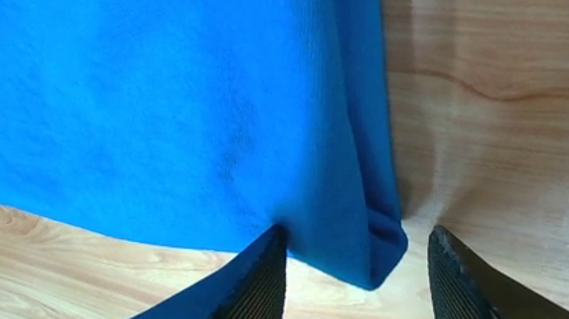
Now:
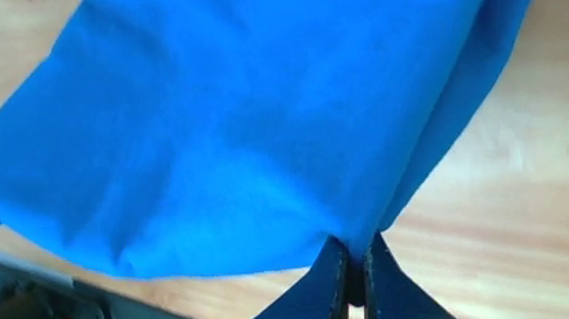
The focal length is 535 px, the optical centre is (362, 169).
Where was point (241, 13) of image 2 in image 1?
out of view
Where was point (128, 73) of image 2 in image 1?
out of view
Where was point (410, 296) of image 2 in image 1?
on the gripper
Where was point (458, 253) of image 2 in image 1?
out of view
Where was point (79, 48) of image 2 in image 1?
out of view
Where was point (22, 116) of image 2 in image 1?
out of view
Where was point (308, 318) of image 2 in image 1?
on the gripper
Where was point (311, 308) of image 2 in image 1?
on the gripper
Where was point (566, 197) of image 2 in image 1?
out of view
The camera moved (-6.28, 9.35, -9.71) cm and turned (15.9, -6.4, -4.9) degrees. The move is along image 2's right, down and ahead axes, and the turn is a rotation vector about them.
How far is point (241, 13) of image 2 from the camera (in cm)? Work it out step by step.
In image 1: out of view, so can't triangulate
Depth ≈ 27.6 cm
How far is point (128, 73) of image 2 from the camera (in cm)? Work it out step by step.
In image 1: out of view, so can't triangulate
Depth ≈ 28.0 cm
